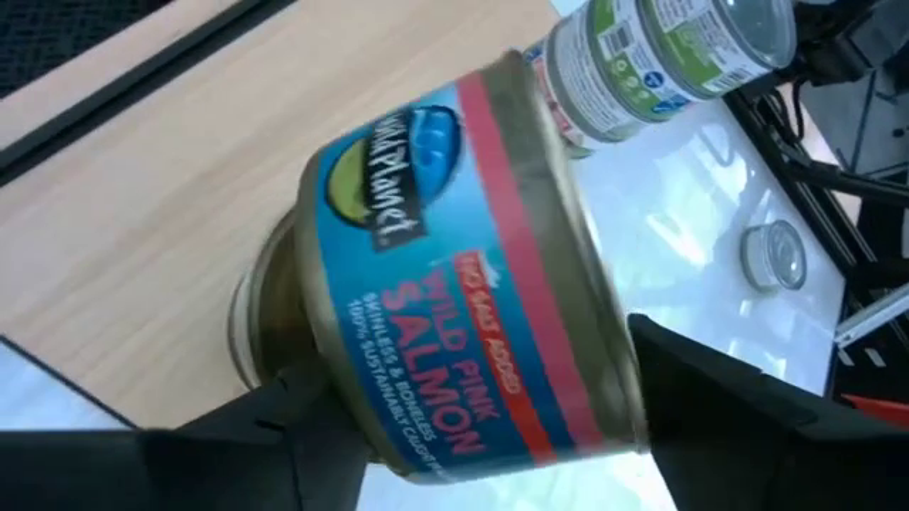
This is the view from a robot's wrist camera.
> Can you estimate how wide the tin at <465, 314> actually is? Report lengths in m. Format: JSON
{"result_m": 0.05}
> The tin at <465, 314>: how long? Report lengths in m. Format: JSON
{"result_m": 0.07}
